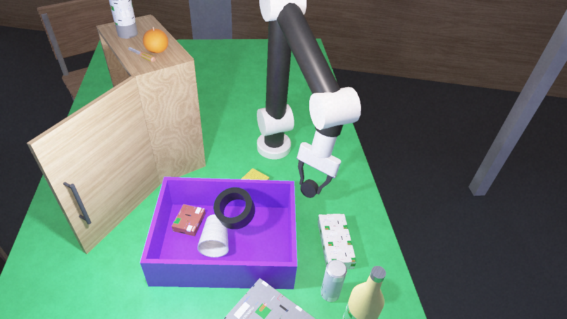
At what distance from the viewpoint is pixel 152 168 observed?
129.5 cm

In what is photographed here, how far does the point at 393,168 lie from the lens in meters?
2.570

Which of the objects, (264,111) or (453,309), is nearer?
(264,111)

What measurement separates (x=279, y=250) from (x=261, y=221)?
123mm

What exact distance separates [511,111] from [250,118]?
136.9 cm

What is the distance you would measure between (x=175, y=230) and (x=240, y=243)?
20.2 cm

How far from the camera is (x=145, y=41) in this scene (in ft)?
3.702

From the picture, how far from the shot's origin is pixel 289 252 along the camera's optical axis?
1.174 meters

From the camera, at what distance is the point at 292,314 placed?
1000 mm

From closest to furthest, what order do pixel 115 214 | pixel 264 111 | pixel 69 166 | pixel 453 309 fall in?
pixel 69 166 < pixel 115 214 < pixel 264 111 < pixel 453 309

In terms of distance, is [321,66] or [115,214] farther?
[115,214]

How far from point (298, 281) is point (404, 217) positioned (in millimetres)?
1315

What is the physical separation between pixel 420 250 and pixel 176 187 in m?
1.430

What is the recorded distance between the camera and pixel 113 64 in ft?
4.464

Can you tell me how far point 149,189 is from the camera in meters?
1.326

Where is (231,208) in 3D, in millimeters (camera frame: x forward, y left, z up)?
(1314, 170, -159)

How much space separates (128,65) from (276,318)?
77.8cm

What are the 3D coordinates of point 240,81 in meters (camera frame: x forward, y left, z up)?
(1.851, 0.198, 0.357)

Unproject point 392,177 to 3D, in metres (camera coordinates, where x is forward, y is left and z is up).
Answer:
(2.513, -0.674, -0.112)

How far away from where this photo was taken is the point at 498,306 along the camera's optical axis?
1.933 meters

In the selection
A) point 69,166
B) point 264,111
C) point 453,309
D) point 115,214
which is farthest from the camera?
point 453,309

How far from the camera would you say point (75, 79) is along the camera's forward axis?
2.290 m
